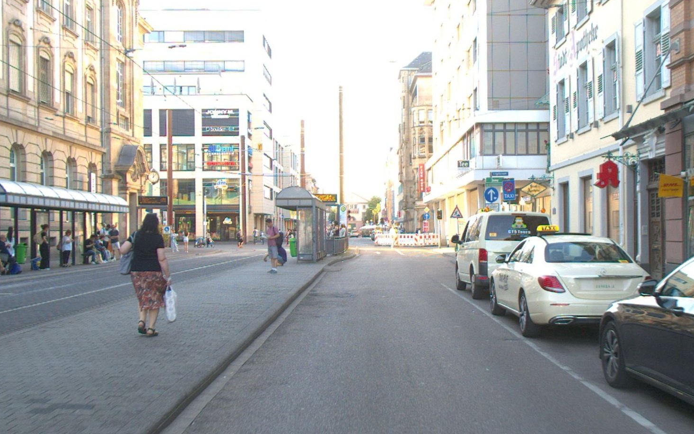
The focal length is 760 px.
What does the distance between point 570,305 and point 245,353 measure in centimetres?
443

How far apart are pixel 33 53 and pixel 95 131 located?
9064 mm

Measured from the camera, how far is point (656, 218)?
1971 cm

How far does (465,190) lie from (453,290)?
35.1 meters

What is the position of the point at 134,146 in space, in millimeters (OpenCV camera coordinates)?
(-14327, -4559, 52438)

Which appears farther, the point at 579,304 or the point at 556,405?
the point at 579,304

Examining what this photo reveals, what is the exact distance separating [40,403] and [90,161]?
142ft

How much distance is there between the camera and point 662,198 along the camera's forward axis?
19.4 meters

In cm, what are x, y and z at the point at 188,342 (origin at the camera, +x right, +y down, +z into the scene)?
(-197, 149, 961)

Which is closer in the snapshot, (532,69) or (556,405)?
(556,405)

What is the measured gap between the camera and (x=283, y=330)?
1180 cm

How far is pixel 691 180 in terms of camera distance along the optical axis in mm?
16825

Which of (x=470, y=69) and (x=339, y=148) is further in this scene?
(x=339, y=148)

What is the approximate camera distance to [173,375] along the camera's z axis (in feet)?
24.7

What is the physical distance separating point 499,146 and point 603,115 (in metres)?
21.3

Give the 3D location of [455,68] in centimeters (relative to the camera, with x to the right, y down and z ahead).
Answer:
(857, -1115, 6008)

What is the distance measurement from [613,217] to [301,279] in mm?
9912

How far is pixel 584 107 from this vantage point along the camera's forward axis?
25.9m

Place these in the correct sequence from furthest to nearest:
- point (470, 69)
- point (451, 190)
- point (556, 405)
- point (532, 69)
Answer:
1. point (451, 190)
2. point (470, 69)
3. point (532, 69)
4. point (556, 405)

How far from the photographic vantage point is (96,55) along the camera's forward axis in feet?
159

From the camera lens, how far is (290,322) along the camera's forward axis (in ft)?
42.5

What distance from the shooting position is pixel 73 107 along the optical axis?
45298 mm

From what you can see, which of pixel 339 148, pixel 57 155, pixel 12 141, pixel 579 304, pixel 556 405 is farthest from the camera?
pixel 339 148
